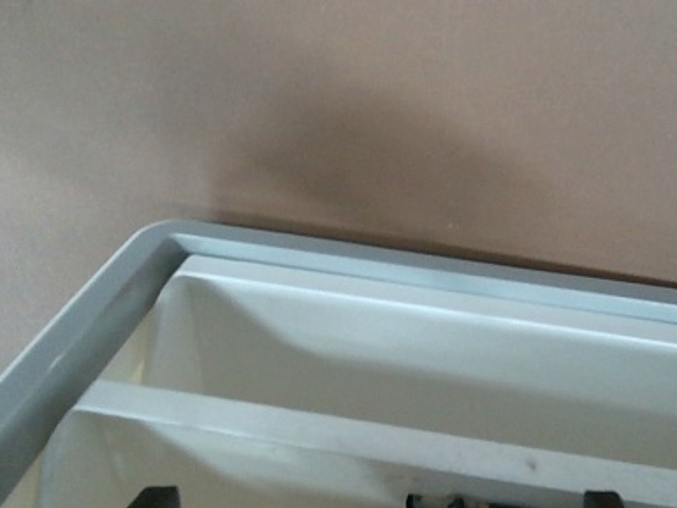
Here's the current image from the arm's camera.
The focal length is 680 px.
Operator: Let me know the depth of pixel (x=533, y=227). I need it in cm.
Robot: Approximately 23.8 cm.
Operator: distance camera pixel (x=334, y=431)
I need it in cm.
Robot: Around 19.1 cm.
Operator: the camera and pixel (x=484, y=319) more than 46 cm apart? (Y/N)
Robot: N
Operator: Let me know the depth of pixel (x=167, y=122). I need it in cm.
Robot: The depth is 25.8 cm.
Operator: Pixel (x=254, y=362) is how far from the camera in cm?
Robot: It's roughly 26.9 cm from the lens.
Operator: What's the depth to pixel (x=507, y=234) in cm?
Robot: 24.3 cm or so.
